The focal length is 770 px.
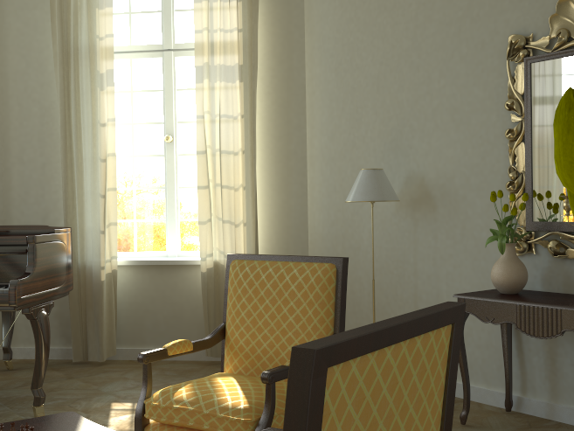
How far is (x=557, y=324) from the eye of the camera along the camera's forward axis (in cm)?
400

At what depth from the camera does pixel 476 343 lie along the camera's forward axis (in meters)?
5.09

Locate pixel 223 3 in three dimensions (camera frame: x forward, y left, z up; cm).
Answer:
(633, 52, 173)

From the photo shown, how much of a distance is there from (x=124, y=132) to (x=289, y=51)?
1693 mm

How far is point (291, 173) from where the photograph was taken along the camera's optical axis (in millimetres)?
6463

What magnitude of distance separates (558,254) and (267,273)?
200cm

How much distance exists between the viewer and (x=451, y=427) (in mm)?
1831

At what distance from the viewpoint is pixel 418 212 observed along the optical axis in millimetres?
5464

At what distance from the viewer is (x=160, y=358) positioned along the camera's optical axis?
11.0 ft

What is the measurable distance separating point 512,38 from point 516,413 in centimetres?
231

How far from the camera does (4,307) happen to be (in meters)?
4.53

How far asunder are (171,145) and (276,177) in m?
1.07

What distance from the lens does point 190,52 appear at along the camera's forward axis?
22.5ft

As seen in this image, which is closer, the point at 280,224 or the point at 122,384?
the point at 122,384

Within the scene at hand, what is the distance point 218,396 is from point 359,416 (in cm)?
168

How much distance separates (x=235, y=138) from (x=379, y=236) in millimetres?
1456

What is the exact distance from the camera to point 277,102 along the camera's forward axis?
21.2 ft

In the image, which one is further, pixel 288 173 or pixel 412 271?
pixel 288 173

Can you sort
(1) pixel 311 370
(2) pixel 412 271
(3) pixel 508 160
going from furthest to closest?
1. (2) pixel 412 271
2. (3) pixel 508 160
3. (1) pixel 311 370

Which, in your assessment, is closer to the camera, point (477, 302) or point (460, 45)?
point (477, 302)

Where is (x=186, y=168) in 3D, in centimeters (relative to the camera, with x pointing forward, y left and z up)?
(691, 90, 42)

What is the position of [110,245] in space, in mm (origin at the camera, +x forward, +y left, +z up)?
(6501, 1481, -249)

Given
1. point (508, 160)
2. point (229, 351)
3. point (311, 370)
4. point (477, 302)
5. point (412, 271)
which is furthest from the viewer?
point (412, 271)
